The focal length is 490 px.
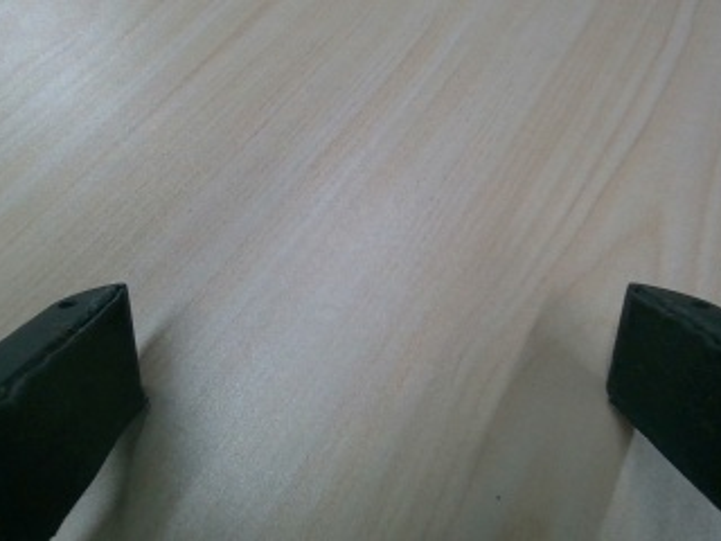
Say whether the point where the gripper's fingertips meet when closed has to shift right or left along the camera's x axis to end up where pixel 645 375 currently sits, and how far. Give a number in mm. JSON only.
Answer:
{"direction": "right", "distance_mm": 43}

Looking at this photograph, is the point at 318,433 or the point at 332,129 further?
the point at 332,129

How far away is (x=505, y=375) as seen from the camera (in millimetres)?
104

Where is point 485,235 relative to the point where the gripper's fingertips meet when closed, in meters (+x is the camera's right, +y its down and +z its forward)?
(0.028, -0.016, 0.005)

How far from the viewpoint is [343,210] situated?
0.392 feet

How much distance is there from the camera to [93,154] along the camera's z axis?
0.122 meters

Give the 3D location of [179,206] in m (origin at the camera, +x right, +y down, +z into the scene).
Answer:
(-0.044, -0.016, 0.117)

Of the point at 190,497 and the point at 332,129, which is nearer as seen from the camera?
the point at 190,497

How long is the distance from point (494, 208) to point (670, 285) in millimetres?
43

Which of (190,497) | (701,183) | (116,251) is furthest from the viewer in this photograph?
(701,183)

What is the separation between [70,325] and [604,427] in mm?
99

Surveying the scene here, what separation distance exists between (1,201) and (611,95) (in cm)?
16.5

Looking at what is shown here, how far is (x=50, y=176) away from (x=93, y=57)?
0.044 meters

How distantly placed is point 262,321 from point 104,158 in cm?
6.2

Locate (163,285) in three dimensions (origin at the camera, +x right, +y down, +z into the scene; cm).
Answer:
(-4.4, 0.3, 10.7)

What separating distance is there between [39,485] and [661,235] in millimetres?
134

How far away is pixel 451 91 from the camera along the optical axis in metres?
0.140

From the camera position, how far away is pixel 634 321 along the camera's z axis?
0.264 feet

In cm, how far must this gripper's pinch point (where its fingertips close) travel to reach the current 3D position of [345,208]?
2.4

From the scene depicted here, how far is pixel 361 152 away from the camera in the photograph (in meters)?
0.128

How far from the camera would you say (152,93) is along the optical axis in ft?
0.435

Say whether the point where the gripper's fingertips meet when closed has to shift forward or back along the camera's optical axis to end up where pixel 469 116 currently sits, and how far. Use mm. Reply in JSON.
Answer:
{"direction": "forward", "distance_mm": 22}

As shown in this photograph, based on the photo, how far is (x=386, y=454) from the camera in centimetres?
9.5

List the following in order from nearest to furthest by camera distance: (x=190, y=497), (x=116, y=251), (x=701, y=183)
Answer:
(x=190, y=497) < (x=116, y=251) < (x=701, y=183)

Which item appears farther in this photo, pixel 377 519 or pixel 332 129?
pixel 332 129

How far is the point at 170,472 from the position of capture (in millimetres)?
90

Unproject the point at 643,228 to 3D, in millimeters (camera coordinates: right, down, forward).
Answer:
(68, -10, 123)
